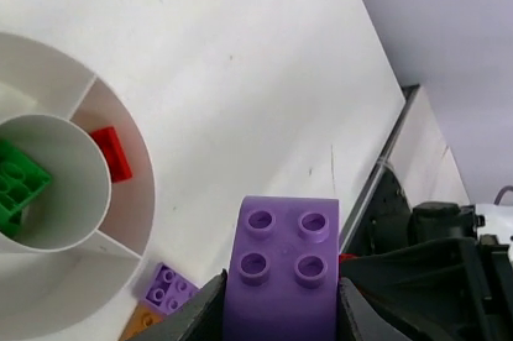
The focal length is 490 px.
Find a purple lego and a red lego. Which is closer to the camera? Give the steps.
Purple lego: at (281, 292), depth ≈ 13.2 cm
Red lego: at (105, 137), depth ≈ 27.5 cm
Comparison: 13.2 < 27.5
Closer to the camera: purple lego
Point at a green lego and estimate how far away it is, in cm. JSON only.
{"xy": [9, 181], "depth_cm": 24.2}
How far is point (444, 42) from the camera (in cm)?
71.2
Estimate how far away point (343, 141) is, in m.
0.614
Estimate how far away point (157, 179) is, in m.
0.398
